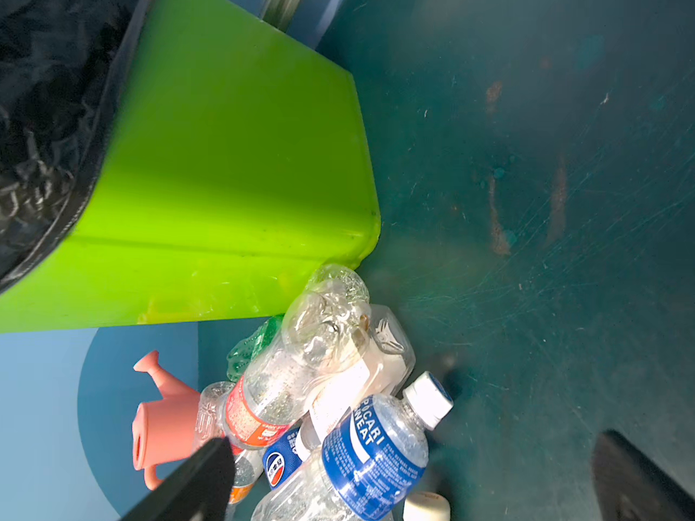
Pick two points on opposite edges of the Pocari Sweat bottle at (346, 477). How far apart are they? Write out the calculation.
Real size ≈ 5.8 cm
Endpoints: (319, 450), (385, 516)
Apparent size = sqrt((385 - 319)^2 + (516 - 450)^2) = 93 px
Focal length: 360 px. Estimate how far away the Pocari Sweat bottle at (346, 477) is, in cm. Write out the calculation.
Distance from the camera = focal length * real size / apparent size = 360 * 5.8 / 93 = 22.5 cm
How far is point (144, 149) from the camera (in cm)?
22.7
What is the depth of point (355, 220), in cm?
33.5
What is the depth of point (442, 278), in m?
0.288
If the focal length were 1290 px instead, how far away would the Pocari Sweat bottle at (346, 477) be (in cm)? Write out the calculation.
Distance from the camera = focal length * real size / apparent size = 1290 * 5.8 / 93 = 80.5 cm
